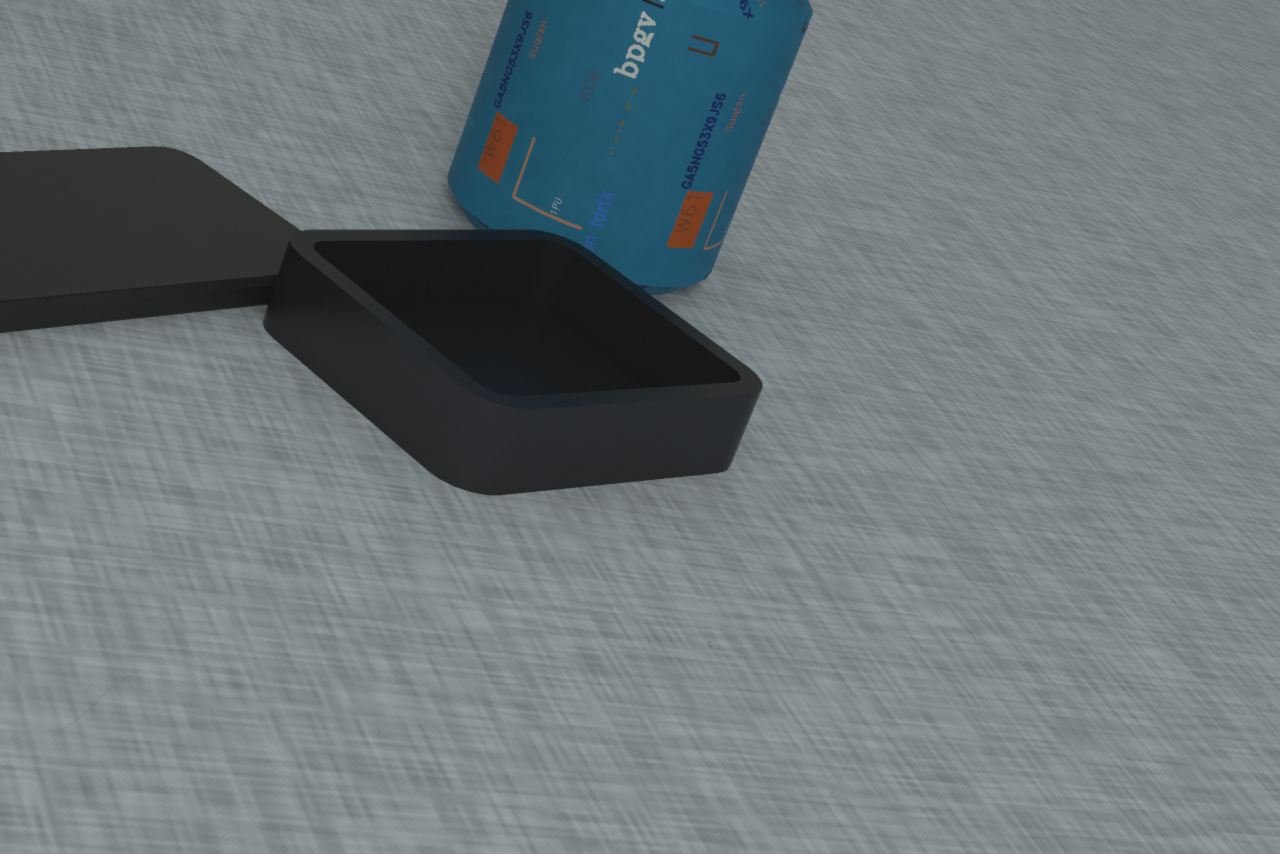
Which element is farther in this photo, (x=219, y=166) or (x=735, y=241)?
(x=735, y=241)

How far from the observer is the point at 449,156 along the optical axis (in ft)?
2.683

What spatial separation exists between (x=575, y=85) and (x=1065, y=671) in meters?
0.215

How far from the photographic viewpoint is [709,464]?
0.670 m

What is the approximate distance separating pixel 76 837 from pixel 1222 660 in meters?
0.337

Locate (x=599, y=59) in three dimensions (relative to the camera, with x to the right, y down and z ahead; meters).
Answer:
(-0.011, -0.100, 0.729)

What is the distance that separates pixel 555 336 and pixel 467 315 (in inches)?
0.98

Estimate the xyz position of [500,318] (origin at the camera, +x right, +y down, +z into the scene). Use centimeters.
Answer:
(-3.7, -2.9, 70.7)

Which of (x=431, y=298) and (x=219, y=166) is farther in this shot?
(x=219, y=166)

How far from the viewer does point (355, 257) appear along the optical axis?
66.8 centimetres

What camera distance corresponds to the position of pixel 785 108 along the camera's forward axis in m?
0.999

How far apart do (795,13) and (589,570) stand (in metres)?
0.212

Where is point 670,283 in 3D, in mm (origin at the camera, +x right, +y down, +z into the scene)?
(9, -41, 764)

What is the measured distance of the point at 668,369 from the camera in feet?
2.271

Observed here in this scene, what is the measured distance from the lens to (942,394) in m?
0.783

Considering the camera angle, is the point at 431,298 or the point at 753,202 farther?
the point at 753,202

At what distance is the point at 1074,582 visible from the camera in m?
0.692

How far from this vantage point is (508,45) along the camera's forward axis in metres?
0.751

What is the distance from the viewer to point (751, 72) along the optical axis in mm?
739

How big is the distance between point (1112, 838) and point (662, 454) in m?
0.149

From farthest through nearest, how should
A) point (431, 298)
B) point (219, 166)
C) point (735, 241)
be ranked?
point (735, 241)
point (219, 166)
point (431, 298)

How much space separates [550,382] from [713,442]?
4.6 centimetres

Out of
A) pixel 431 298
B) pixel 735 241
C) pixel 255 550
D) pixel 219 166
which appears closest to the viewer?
pixel 255 550
